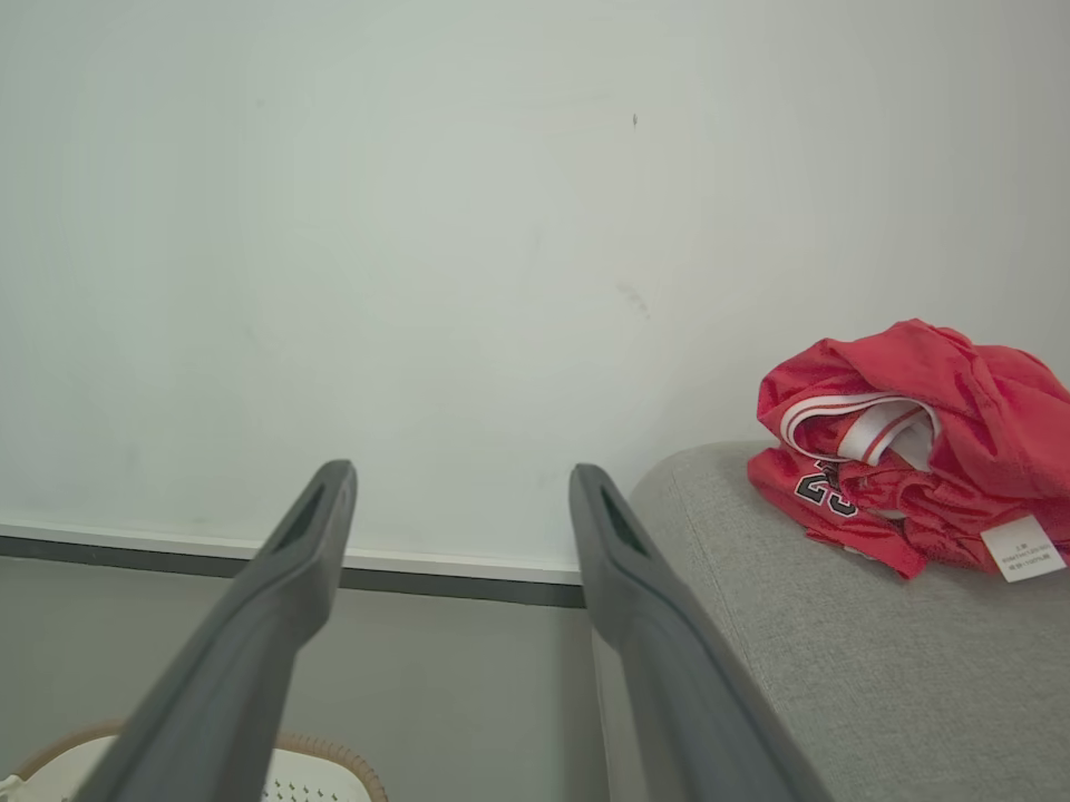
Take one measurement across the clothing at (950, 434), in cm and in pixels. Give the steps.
Actual size ~ 13.5 cm
Edge pixels: (945, 328), (958, 565)
Size in the image = sqrt((958 - 945)**2 + (565 - 328)**2) = 237 px
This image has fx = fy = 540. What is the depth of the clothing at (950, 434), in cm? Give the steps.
Depth = focal length * actual size / size in the image = 540 * 13.5 / 237 = 30.8 cm
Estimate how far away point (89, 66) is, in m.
0.516
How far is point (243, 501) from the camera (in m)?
0.746
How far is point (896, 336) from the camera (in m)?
0.320
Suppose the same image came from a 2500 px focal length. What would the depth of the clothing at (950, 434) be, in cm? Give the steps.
Depth = focal length * actual size / size in the image = 2500 * 13.5 / 237 = 142.4 cm
